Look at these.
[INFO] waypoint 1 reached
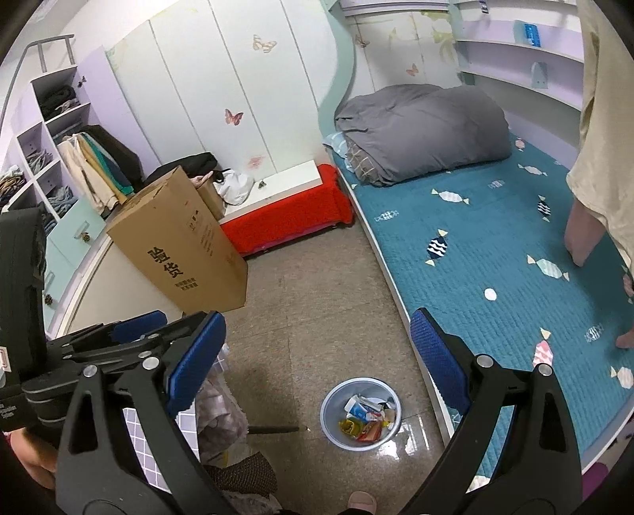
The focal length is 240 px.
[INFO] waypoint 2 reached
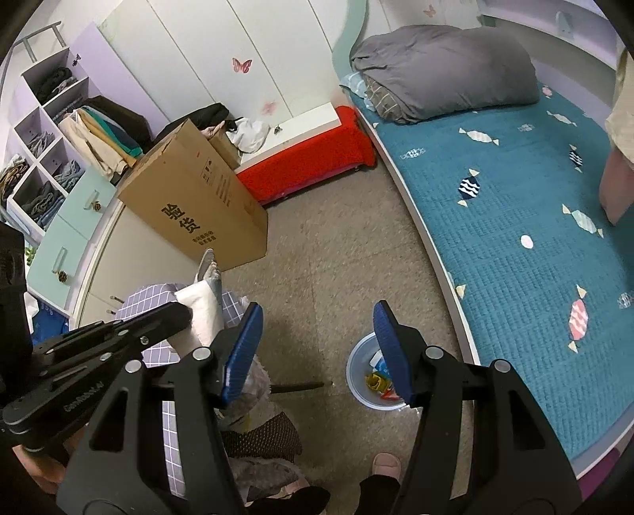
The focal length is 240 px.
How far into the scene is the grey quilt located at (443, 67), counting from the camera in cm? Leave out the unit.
67.9
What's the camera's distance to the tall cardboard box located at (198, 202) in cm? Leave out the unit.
104.9
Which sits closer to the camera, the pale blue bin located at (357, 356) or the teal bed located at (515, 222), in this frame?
teal bed
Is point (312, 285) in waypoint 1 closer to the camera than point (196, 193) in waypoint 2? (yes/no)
No
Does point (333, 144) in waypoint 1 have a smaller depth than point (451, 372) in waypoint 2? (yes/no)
No
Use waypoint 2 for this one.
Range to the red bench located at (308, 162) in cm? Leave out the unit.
135.0
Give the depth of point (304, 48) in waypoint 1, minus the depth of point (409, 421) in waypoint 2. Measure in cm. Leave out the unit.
44.9
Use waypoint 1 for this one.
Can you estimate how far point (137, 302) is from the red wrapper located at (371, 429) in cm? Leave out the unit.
127.5
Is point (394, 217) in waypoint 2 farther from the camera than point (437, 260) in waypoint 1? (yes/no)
Yes
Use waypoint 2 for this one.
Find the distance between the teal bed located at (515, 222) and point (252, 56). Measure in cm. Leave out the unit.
151.6
